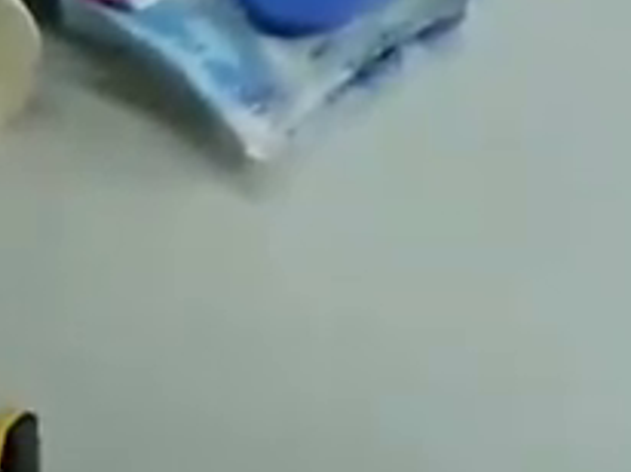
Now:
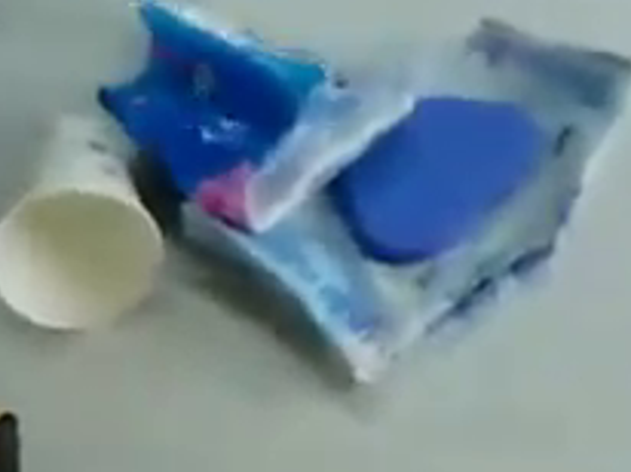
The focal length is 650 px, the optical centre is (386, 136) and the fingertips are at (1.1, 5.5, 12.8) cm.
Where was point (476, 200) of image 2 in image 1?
out of view
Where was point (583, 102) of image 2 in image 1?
out of view
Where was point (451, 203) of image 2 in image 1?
out of view
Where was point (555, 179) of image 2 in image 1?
out of view
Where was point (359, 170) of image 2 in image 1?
out of view
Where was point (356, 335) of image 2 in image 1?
[247, 109]
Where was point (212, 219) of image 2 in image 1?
[90, 1]
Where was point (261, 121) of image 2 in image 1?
out of view
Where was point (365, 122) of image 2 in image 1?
out of view
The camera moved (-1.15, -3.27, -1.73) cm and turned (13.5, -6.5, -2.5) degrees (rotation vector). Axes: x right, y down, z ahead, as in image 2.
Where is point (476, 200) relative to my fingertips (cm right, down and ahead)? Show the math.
Same point in image 1: out of view, so can't triangulate
Depth ≈ 27.8 cm
Right of the camera = (x - centre x) · depth / focal length = (476 - 386) · 27.8 / 650 = 3.8 cm
Down from the camera = (y - centre y) · depth / focal length = (200 - 136) · 27.8 / 650 = 2.7 cm
From the fingertips = (right, down, depth) - fingertips = (3.8, 2.7, 27.8) - (1.1, 5.5, 12.8) = (2.7, -2.8, 15.0) cm
Between the fingers? no
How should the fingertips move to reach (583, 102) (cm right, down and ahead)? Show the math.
Same point in image 1: out of view, so can't triangulate
Depth ≈ 31.7 cm
Right of the camera ≈ 9.9 cm
Down from the camera ≈ -1.7 cm
From the fingertips = (right, down, depth) - fingertips = (9.9, -1.7, 31.7) - (1.1, 5.5, 12.8) = (8.8, -7.2, 18.9) cm
Between the fingers? no
